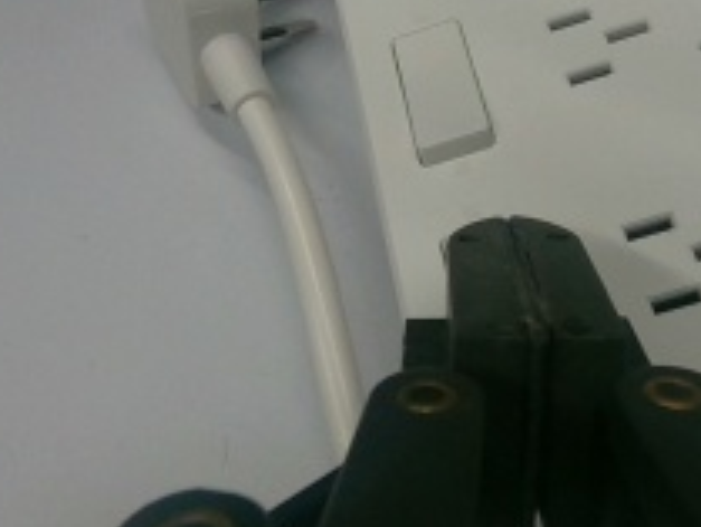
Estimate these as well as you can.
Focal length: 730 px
depth of the spot at pixel (350, 112)
(in centimetres) A rough figure will do. Digits only.

17

i need the depth for the spot at pixel (152, 156)
(in centimetres) A rough figure will do. Digits only.

18

Taking 7 cm as the threshold, is the spot at pixel (41, 370) beyond it from the camera?

yes

What is the distance between the spot at pixel (186, 199) and the spot at pixel (414, 189), measured point to point, in centimetres? A rough figure will do. Digits only.

7

Quick one: depth of the spot at pixel (105, 176), in centimetres? A rough figure will do. Digits only.

18

